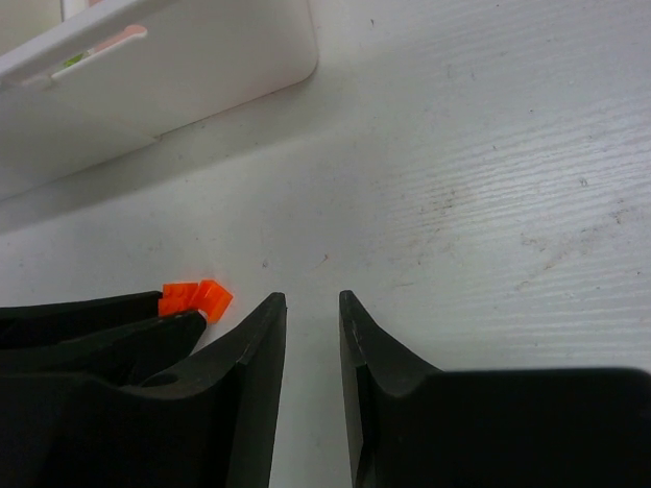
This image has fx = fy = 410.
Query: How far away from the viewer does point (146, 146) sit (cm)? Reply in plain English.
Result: Point (146, 146) sits about 24 cm away.
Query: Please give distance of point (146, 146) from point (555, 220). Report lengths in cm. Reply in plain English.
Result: 22 cm
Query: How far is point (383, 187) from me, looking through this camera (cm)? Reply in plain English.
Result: 19 cm.
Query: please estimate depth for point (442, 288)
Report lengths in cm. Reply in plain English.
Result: Maybe 18 cm.
